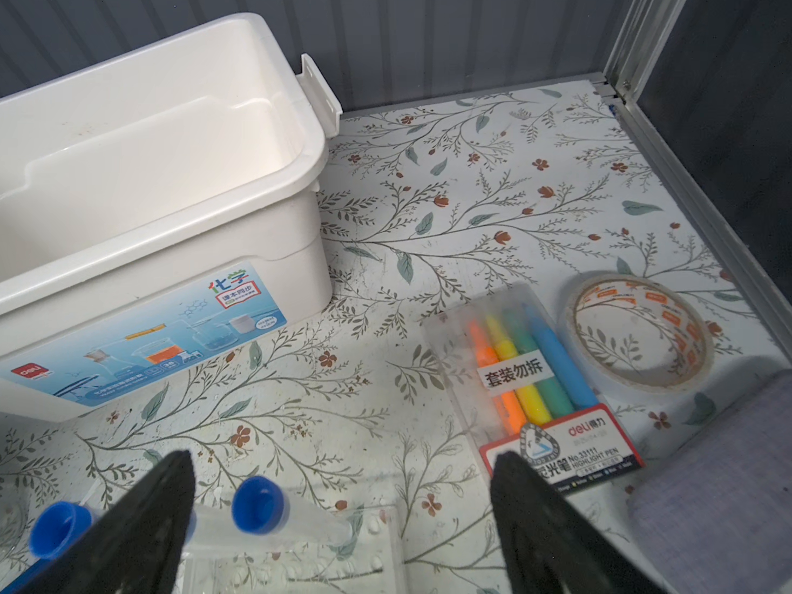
Question: Please report the distance between the lens and the tape roll. I need it in inches.
Answer: approximately 11.1 in

Question: What's the grasp width for the highlighter pack, in inches?
Answer: approximately 3.6 in

Question: Between the highlighter pack and the test tube at (271, 512), which is further from where the shot was taken?
Answer: the highlighter pack

